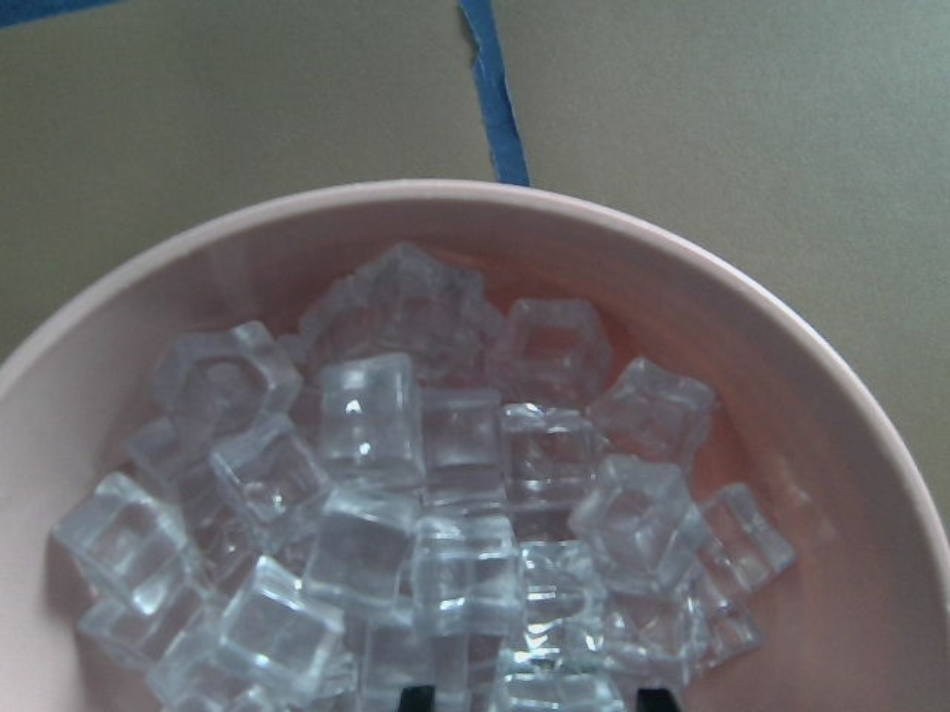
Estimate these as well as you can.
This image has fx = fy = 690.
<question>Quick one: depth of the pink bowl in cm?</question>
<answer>15.3</answer>
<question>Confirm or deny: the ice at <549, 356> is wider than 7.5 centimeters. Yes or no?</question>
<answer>no</answer>
